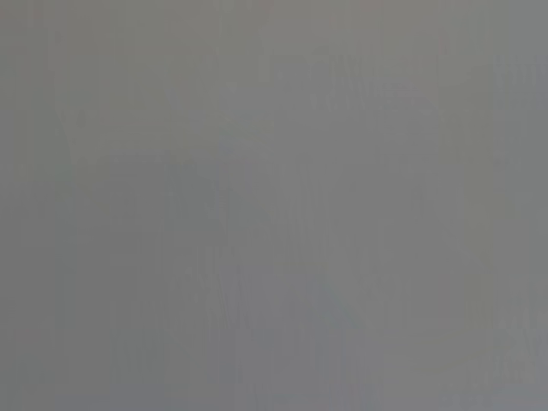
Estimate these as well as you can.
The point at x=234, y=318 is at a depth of 31.9 centimeters.
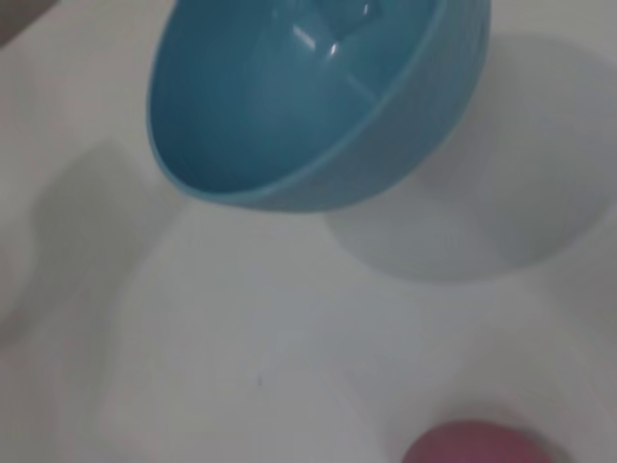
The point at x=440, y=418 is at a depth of 23.6 centimeters.
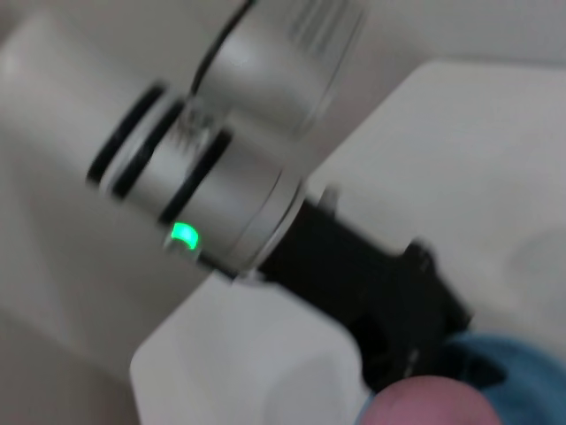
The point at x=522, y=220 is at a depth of 44.9 centimeters.
